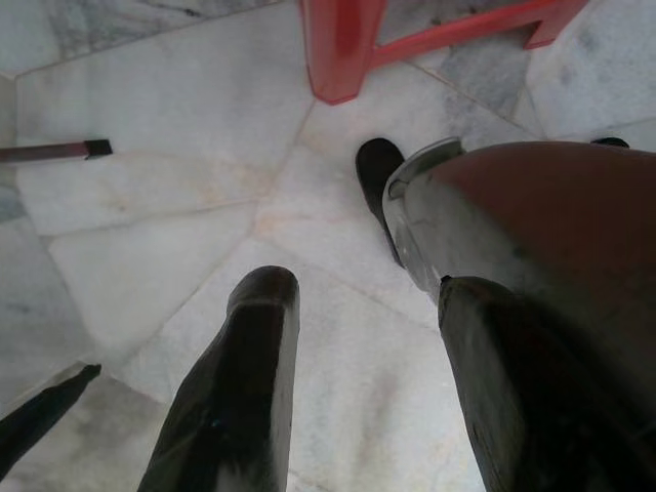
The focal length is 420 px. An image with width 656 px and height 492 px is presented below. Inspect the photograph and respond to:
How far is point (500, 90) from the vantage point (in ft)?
1.882

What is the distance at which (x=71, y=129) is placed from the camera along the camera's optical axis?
608mm

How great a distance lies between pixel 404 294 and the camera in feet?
2.038

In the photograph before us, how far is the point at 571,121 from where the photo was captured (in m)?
0.576

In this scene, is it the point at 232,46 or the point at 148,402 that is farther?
the point at 148,402

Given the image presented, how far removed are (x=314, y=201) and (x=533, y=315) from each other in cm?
54.1

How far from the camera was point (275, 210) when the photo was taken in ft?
2.006

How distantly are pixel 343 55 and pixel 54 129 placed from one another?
1.520ft

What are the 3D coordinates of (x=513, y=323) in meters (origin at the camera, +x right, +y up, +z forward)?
(0.031, -0.013, 0.070)

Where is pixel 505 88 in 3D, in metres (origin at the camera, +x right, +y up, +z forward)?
(0.245, 0.219, 0.573)

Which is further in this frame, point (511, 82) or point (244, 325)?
point (511, 82)

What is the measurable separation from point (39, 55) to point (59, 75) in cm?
3.8

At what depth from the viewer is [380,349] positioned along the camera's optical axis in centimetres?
63.6

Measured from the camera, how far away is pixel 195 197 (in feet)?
2.014

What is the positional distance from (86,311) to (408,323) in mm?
503

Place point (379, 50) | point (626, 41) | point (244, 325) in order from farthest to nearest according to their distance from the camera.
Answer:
point (626, 41), point (379, 50), point (244, 325)

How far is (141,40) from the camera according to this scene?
0.582 metres

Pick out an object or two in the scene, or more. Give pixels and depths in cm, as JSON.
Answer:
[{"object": "pale marble floor", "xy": [154, 224], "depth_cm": 62.4}]
